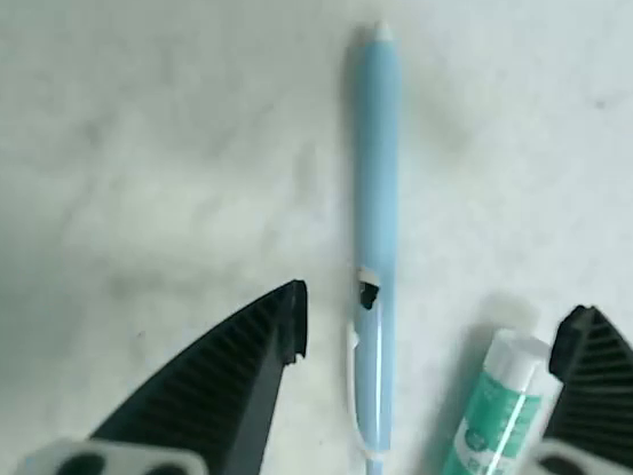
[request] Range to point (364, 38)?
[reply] 0.164 meters
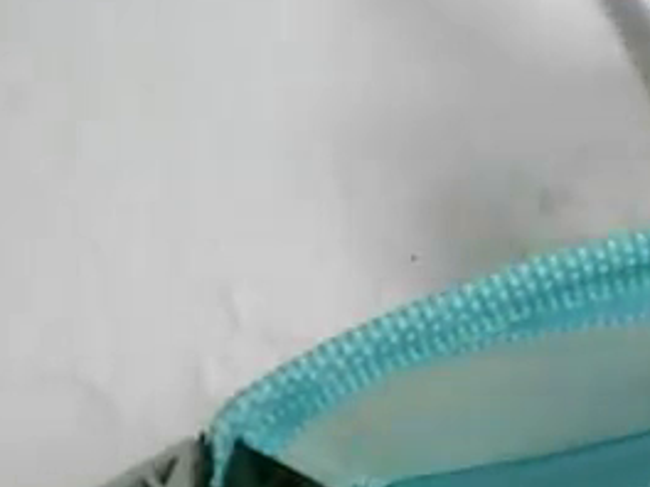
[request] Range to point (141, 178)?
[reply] 0.416 meters
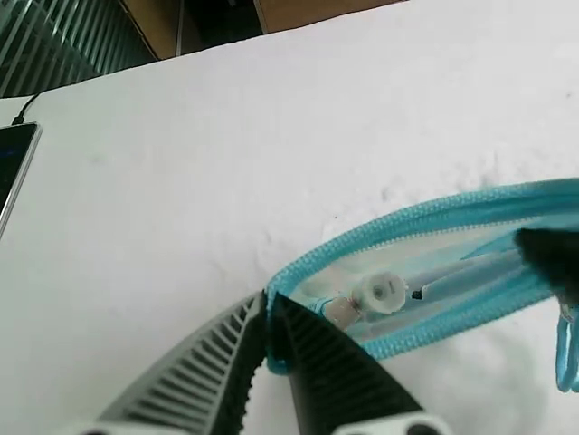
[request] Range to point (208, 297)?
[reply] 0.331 meters
